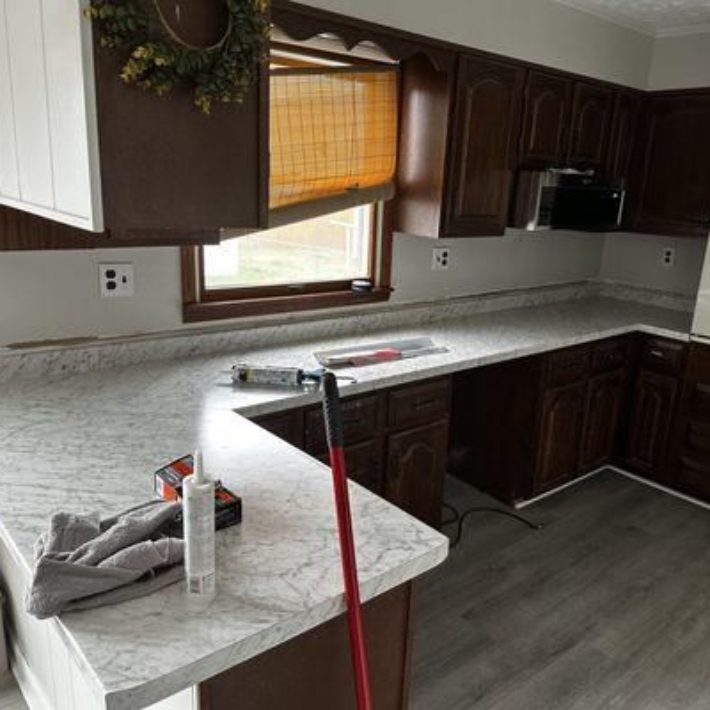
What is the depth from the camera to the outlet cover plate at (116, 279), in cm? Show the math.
Opposite edges: (99, 279), (134, 279)
Actual span parallel to the image plane ≈ 11.8 cm
Span in pixels = 134 − 99 = 35 px
Focal length ≈ 660 px
Distance = focal length × actual span / span in pixels = 660 × 11.8 / 35 = 222.5 cm
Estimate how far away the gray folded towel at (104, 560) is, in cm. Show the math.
Opposite edges: (33, 569), (184, 552)
Actual span parallel to the image plane ≈ 24.7 cm
Span in pixels = √((184 − 33)² + (569 − 552)²) = 152 px
Distance = focal length × actual span / span in pixels = 660 × 24.7 / 152 = 107.2 cm
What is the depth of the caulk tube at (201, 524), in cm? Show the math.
Opposite edges: (199, 451), (198, 598)
Actual span parallel to the image plane ≈ 23.0 cm
Span in pixels = √((199 − 198)² + (598 − 451)²) = 147 px
Distance = focal length × actual span / span in pixels = 660 × 23.0 / 147 = 103.3 cm
